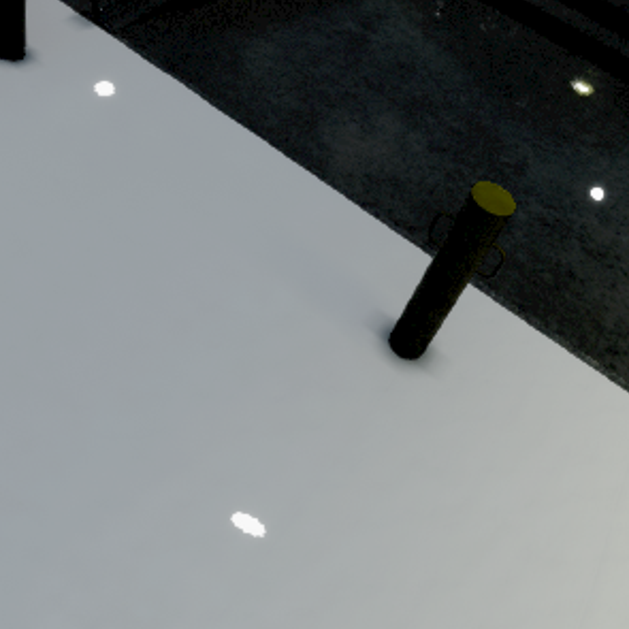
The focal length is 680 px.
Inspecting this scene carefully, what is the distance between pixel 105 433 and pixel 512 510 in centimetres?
191

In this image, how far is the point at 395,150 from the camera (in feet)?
16.5

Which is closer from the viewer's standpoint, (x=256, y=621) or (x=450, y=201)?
(x=256, y=621)

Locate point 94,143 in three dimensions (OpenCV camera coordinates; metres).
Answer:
(-1.35, -1.07, 4.16)

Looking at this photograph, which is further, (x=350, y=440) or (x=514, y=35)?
(x=514, y=35)

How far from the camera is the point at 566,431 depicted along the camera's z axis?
150 inches

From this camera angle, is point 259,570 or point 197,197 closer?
point 259,570

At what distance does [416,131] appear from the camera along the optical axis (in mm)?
5247

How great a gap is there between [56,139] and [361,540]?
283cm

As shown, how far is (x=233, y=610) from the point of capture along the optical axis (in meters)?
2.94

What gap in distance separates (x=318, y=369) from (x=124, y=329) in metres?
0.99

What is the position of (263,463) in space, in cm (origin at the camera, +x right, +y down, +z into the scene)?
(-22, 62, 329)

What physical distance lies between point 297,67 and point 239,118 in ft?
3.06

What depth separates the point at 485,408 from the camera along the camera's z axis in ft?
12.4

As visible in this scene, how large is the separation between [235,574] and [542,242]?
3.06m

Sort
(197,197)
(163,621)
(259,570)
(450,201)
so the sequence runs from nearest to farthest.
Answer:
(163,621) → (259,570) → (197,197) → (450,201)

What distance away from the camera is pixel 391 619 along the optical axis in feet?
10.1

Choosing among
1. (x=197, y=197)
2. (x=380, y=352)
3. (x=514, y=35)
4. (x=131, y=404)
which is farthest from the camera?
(x=514, y=35)

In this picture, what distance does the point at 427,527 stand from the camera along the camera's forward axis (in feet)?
10.9

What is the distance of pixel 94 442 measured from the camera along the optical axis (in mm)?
3164

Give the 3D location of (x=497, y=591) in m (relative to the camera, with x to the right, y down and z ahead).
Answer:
(0.81, 1.15, 3.23)

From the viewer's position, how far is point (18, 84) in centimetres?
430

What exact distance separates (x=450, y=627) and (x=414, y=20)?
211 inches
